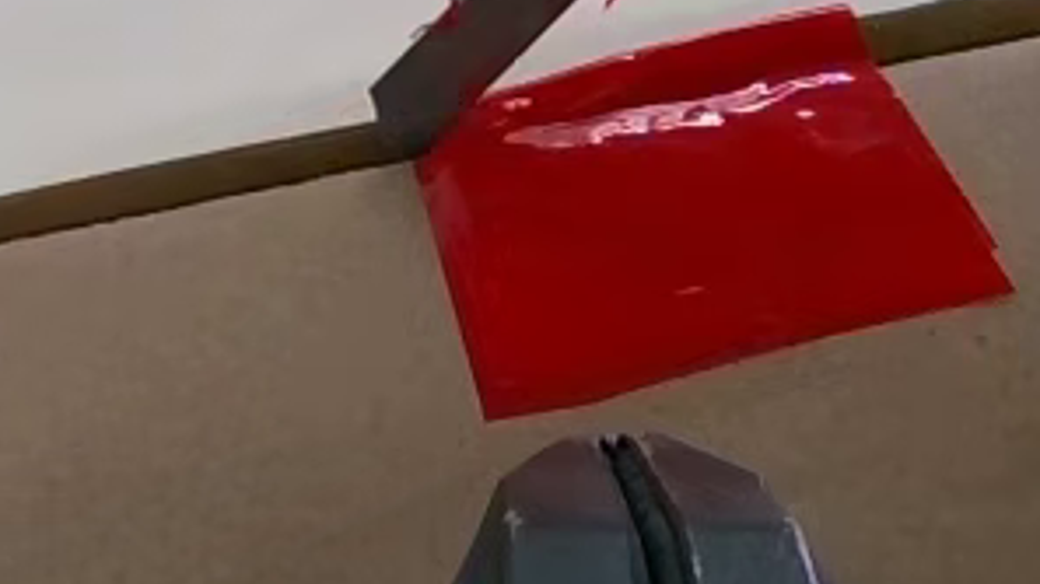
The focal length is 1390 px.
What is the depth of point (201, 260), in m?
0.12
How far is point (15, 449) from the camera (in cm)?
11.4
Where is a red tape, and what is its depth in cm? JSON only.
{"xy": [660, 215], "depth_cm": 12.5}
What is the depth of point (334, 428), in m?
0.11
